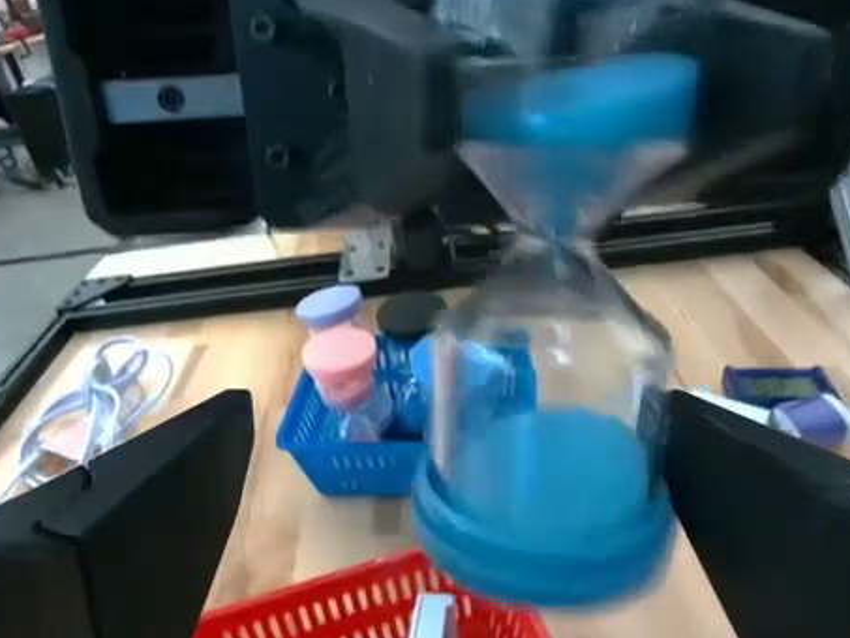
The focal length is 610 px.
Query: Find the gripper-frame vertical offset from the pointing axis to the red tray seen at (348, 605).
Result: The gripper should go 174 millimetres down.
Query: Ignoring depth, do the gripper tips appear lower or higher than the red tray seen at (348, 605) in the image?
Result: The gripper tips are higher in the image.
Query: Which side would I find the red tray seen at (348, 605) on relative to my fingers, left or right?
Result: That's left.
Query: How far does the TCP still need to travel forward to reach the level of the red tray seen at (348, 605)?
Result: The red tray seen at (348, 605): 124 millimetres.
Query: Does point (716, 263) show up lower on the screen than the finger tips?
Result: No.
